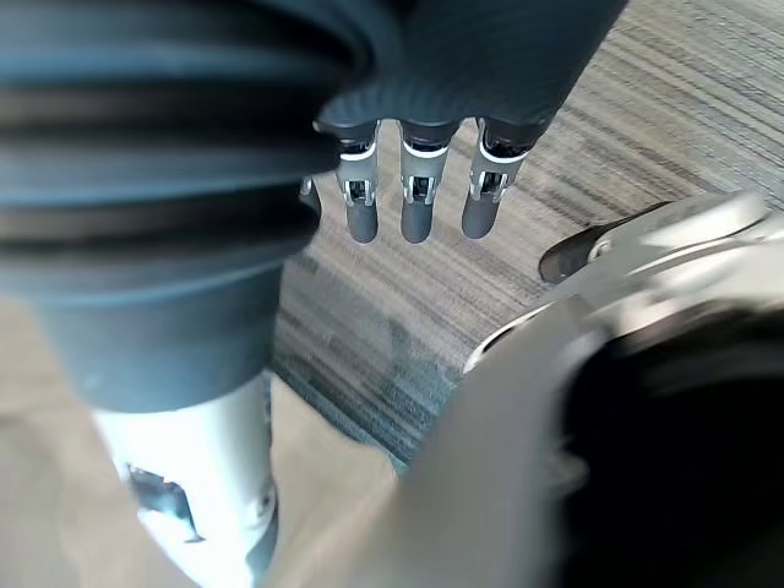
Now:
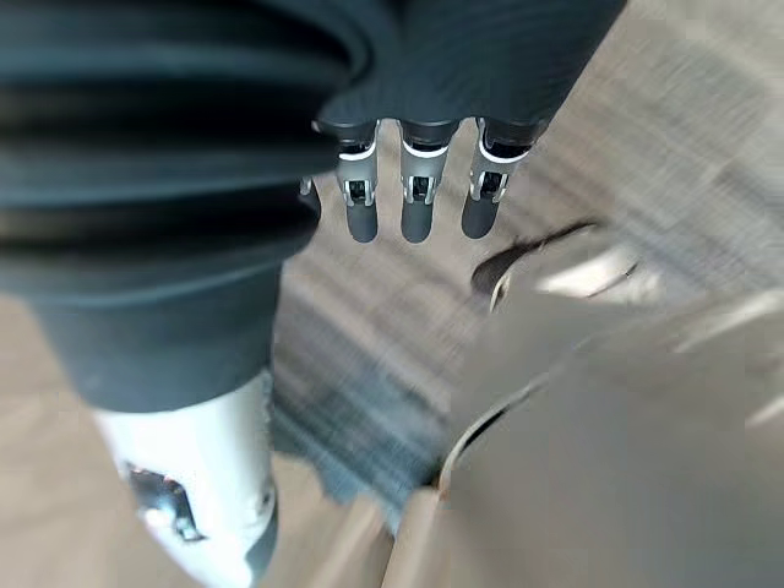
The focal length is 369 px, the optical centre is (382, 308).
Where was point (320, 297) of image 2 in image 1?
[370, 290]
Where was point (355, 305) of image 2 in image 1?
[408, 298]
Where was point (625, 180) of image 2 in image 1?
[709, 156]
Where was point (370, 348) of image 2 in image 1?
[424, 343]
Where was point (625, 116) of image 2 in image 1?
[707, 87]
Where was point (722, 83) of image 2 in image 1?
out of view
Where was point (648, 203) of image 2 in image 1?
[736, 180]
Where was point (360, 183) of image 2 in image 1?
on the gripper
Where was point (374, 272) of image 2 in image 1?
[428, 263]
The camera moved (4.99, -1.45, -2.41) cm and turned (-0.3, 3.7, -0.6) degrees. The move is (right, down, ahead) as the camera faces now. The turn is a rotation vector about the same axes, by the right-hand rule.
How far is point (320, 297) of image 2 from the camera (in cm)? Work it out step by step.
Match in image 1: (370, 290)
Lens distortion: small
Without the rotation = (370, 290) rotated by (0.3, -3.7, 0.6) degrees = (346, 288)
Parallax in x = 346 - 320 = 26 px
Pixels from centre = 346 - 382 = -36 px
Depth = (focal length · move right - pixels from centre · move ahead) / parallax = (369 · 4.99 - (-36) · (-2.41)) / 26 = (1841.31 - 86.76) / 26 = 1754.55 / 26 = 67.5 cm
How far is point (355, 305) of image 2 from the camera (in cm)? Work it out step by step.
Match in image 1: (408, 298)
Lens distortion: small
Without the rotation = (408, 298) rotated by (0.3, -3.7, 0.6) degrees = (384, 296)
Parallax in x = 384 - 355 = 29 px
Pixels from centre = 384 - 382 = 2 px
Depth = (focal length · move right - pixels from centre · move ahead) / parallax = (369 · 4.99 - 2 · (-2.41)) / 29 = (1841.31 - (-4.82)) / 29 = 1846.13 / 29 = 63.7 cm
